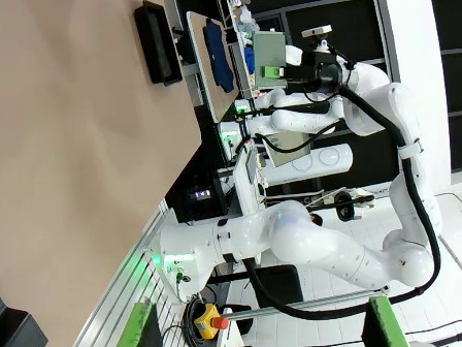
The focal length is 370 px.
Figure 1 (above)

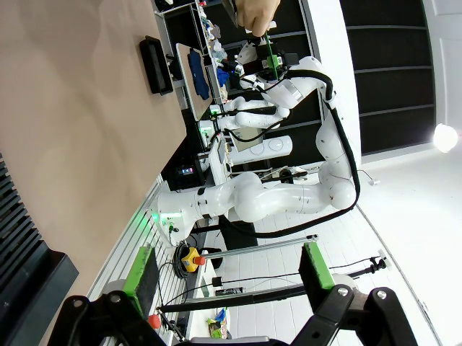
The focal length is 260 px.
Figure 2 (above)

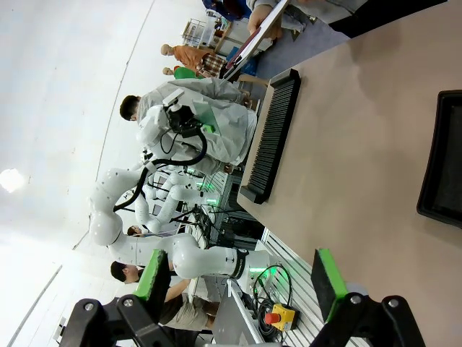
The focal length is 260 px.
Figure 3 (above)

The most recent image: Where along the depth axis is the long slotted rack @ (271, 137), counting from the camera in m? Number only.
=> 0.931
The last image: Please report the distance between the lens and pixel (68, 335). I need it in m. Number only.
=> 0.072
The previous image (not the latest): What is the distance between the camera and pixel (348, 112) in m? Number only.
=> 4.460
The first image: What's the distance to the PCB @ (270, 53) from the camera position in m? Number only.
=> 0.735
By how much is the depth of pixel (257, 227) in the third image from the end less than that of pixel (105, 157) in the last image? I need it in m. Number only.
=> 3.600
